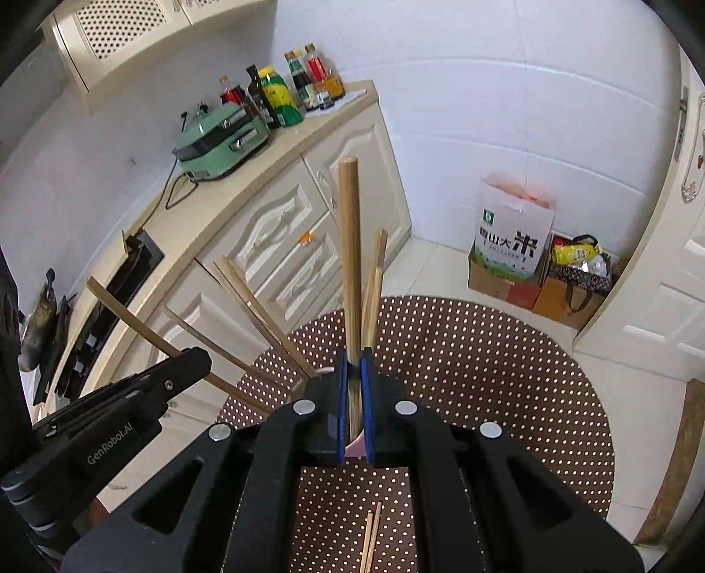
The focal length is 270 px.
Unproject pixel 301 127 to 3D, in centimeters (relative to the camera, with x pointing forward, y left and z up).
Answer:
(72.3, 15.6, 49.4)

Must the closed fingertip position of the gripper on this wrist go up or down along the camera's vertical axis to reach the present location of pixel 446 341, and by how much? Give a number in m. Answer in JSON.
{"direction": "down", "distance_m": 0.030}

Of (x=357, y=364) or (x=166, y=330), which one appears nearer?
(x=357, y=364)

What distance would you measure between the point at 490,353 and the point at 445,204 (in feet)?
2.922

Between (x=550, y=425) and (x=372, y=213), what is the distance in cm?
93.9

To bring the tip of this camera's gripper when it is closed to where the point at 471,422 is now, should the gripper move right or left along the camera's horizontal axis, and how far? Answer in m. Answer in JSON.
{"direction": "right", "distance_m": 0.130}

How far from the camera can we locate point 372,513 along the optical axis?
22.0cm

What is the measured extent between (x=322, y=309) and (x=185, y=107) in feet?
3.268

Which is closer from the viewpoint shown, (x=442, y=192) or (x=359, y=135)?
(x=359, y=135)

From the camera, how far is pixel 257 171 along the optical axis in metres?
0.615

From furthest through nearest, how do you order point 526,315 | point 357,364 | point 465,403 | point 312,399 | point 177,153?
point 526,315
point 177,153
point 465,403
point 357,364
point 312,399

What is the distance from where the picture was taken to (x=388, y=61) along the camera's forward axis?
638 mm

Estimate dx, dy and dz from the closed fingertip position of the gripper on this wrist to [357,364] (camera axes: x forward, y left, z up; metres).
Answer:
(-0.016, -0.001, 0.004)

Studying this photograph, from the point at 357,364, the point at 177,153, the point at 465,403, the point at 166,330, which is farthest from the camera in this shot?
the point at 177,153

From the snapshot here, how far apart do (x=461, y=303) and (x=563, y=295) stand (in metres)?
0.682

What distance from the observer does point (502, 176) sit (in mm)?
758

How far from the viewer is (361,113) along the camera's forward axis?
0.775m

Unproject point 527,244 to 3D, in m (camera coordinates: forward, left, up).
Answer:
(0.722, -0.554, 0.136)

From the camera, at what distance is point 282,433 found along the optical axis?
0.065 meters

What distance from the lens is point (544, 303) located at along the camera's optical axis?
0.824 meters

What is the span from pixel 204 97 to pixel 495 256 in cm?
129.1

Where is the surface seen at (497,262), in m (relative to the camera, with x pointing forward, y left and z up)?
(0.869, -0.518, 0.091)

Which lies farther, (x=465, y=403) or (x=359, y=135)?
(x=359, y=135)

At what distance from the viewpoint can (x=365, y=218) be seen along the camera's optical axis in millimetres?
1001

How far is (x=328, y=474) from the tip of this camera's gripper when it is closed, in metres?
0.230

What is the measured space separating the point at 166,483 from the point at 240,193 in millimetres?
644

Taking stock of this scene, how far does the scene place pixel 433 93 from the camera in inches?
26.07
